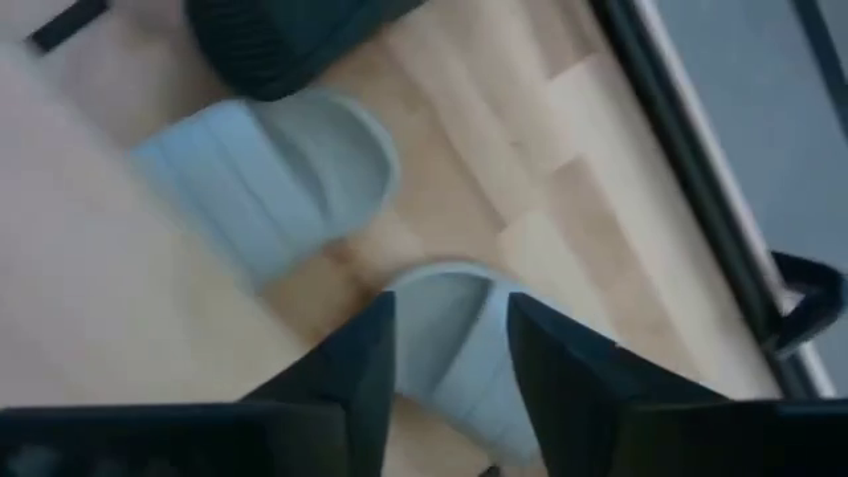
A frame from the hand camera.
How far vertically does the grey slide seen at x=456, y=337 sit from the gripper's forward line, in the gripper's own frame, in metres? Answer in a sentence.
The up/down move of the end effector in its own frame that lines it up with the grey slide seen at x=456, y=337 is 0.110 meters down.
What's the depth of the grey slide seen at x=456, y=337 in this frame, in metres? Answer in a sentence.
The grey slide seen at x=456, y=337 is at a depth of 0.289 meters.
